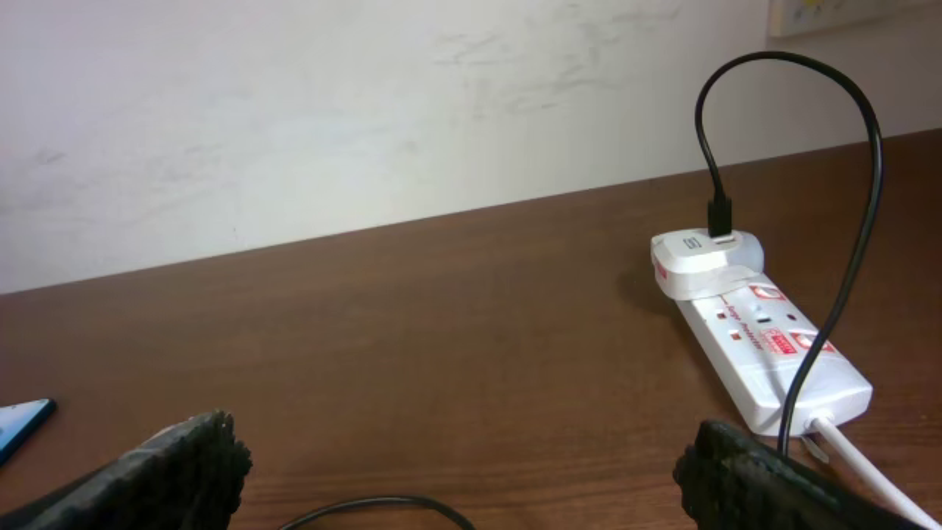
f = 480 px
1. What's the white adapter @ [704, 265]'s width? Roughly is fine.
Roughly 5cm
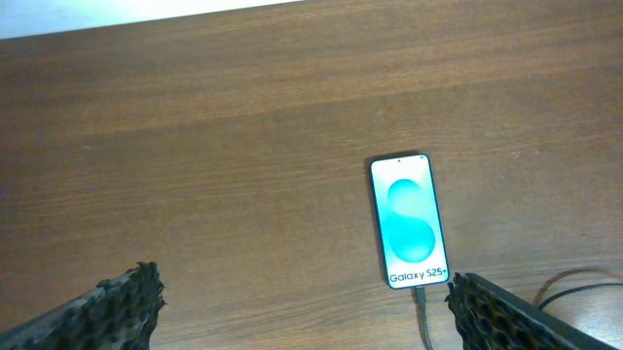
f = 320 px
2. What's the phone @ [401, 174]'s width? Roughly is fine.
Roughly 8cm
